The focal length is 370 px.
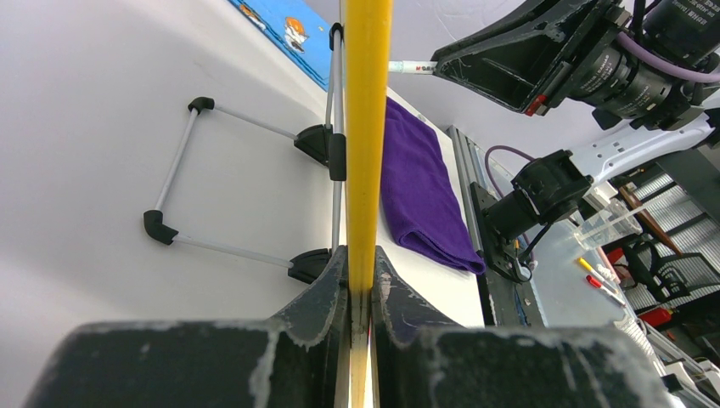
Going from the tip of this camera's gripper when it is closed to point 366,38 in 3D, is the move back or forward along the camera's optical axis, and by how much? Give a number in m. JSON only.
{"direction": "back", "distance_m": 0.093}

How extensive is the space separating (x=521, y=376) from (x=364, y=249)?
0.060 m

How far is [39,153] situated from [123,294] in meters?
0.101

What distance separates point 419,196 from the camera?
460 mm

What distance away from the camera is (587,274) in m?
0.788

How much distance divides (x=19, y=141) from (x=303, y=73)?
33.8 cm

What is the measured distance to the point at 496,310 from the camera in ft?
1.468

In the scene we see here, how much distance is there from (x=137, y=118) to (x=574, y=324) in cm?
64.6

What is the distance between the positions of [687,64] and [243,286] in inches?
15.31

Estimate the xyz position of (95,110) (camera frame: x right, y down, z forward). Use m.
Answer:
(-0.191, -0.066, 0.256)

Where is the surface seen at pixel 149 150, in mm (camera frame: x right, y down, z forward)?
(-158, -40, 266)

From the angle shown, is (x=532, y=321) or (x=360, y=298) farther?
(x=532, y=321)

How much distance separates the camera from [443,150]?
0.677 metres

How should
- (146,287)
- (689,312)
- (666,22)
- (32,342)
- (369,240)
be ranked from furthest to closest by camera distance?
(689,312)
(666,22)
(146,287)
(32,342)
(369,240)

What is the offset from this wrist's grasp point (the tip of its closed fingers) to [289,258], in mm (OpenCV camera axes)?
(-59, 24, 141)

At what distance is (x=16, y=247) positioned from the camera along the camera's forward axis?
0.595ft

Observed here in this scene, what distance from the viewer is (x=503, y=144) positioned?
2.770ft

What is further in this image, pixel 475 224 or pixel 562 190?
pixel 475 224

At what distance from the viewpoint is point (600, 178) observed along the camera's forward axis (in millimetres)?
487

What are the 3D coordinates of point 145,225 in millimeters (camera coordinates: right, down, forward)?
(-138, 13, 227)

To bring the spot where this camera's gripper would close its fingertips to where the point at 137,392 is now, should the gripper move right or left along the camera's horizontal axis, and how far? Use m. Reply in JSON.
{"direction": "left", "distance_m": 0.017}

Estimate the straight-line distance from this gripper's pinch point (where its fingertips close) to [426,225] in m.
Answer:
0.286

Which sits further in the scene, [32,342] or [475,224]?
[475,224]

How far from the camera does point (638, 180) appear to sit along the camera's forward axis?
4133 millimetres

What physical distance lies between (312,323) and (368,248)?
0.079 feet

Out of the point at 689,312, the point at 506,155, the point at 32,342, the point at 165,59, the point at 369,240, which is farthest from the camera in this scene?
the point at 689,312

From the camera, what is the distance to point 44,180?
208mm
